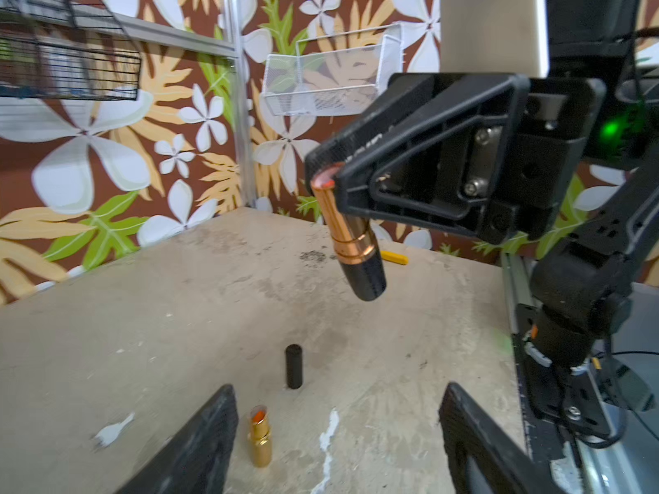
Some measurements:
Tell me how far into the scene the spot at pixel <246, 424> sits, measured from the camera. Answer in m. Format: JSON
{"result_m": 0.294}

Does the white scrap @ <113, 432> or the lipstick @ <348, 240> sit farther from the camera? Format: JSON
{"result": "white scrap"}

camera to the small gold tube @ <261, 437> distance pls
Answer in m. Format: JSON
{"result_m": 0.243}

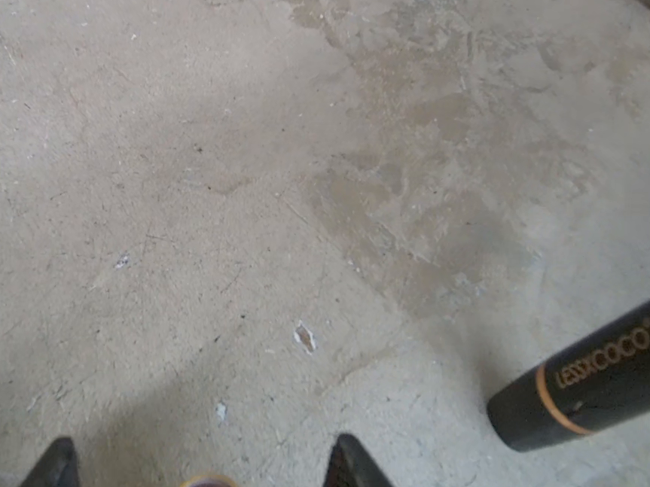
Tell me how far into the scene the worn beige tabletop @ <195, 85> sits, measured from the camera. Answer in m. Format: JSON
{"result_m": 0.232}

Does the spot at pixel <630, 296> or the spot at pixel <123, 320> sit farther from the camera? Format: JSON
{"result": "spot at pixel <630, 296>"}

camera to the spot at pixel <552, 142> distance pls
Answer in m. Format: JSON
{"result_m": 0.277}

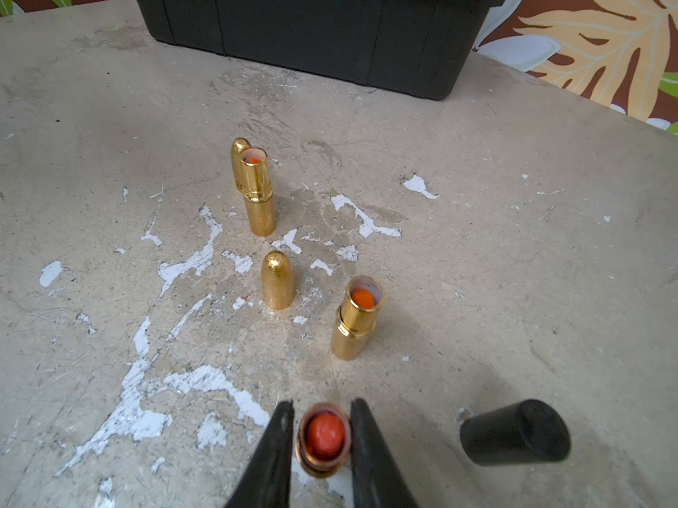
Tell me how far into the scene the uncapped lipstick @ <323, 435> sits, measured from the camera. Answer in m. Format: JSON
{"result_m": 0.087}

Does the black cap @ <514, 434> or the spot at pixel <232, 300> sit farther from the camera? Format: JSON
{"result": "spot at pixel <232, 300>"}

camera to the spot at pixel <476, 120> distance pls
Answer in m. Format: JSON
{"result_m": 0.336}

